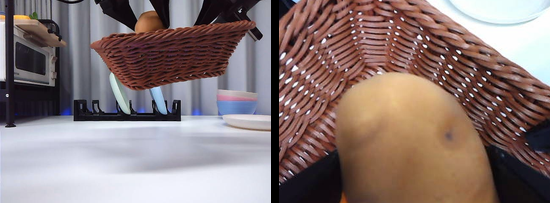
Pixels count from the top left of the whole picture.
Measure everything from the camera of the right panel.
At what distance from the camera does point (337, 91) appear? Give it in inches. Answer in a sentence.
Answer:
Along the camera's viewing axis, point (337, 91) is 11.3 in out.
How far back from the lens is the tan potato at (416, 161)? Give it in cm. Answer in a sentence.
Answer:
Along the camera's viewing axis, the tan potato at (416, 161) is 9.6 cm out.
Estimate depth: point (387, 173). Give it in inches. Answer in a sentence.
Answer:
The distance from the camera to point (387, 173) is 3.8 in.
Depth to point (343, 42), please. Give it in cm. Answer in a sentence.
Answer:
Along the camera's viewing axis, point (343, 42) is 25.3 cm out.
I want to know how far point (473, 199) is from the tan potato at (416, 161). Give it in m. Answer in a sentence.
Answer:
From point (473, 199) to the tan potato at (416, 161) it is 0.023 m.
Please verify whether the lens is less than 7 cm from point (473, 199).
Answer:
No
